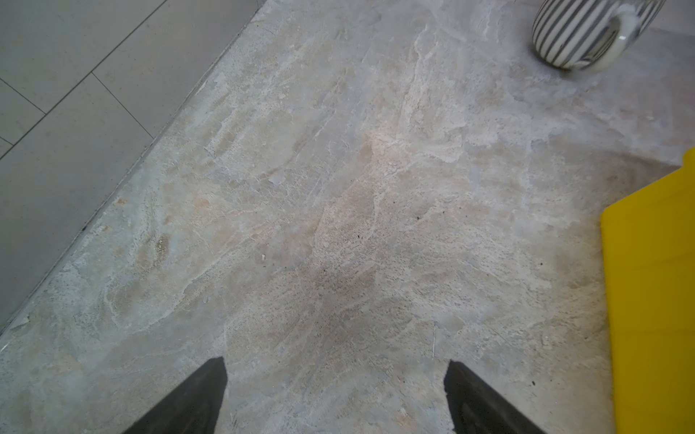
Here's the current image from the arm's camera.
Prompt: gripper pushed 47 centimeters where it points... still short of the grey striped mug? (Y/N)
Response: N

Prompt: Work out how much the end effector should move sideways and vertically to point at the grey striped mug. Report lengths in cm. Digits only. Positive means right and up.
Response: [+25.6, +14.1]

